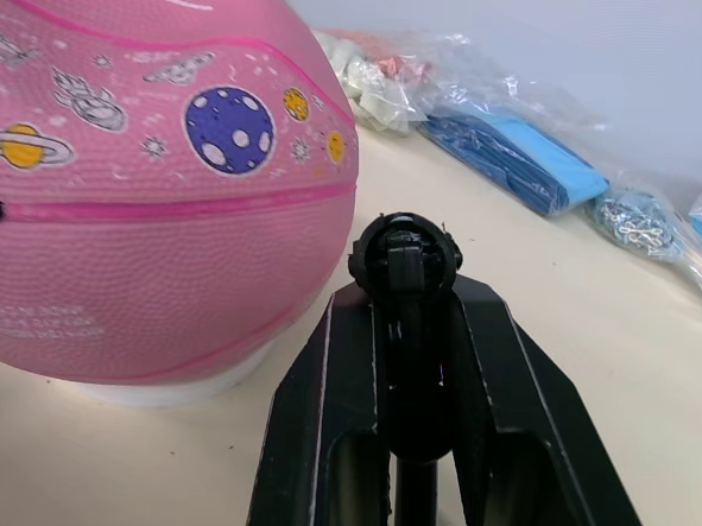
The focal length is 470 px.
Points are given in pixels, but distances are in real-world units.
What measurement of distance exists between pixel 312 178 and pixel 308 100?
0.026 m

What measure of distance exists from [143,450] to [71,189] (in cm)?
13.7

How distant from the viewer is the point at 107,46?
4.57 inches

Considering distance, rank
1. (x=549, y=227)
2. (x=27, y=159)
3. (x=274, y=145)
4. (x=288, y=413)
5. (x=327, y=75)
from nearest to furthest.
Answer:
(x=288, y=413) → (x=27, y=159) → (x=274, y=145) → (x=327, y=75) → (x=549, y=227)

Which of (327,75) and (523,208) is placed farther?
(523,208)

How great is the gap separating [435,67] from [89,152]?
558mm

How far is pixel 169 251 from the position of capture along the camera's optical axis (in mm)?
112

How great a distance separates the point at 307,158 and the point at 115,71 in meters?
0.054

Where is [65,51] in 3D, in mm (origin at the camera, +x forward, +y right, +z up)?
(109, -68, 50)

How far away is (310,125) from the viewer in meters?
0.144

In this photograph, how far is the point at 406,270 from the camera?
7.9cm

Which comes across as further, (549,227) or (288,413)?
(549,227)

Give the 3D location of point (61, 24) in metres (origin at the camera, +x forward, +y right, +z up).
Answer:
(0.113, -0.071, 0.059)

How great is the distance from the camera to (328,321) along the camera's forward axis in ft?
0.258

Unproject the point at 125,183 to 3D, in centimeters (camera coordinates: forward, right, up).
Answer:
(10.4, -5.0, 1.8)

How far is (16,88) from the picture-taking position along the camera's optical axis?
3.90 inches

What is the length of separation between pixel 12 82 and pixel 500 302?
0.360 ft

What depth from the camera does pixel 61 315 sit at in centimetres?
10.9

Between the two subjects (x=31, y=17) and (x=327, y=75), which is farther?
(x=327, y=75)

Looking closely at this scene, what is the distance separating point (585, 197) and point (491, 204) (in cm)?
9.3

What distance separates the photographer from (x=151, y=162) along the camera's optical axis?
10.6 cm

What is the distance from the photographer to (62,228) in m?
0.101

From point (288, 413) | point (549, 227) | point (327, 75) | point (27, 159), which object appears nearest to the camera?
point (288, 413)
